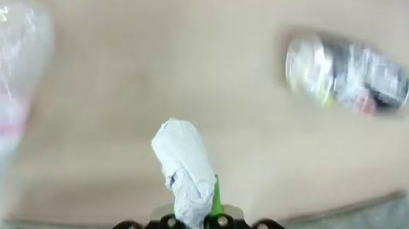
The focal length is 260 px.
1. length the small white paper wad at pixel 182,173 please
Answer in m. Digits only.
0.051
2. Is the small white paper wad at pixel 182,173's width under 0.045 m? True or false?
True.
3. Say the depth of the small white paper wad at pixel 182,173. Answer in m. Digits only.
0.118
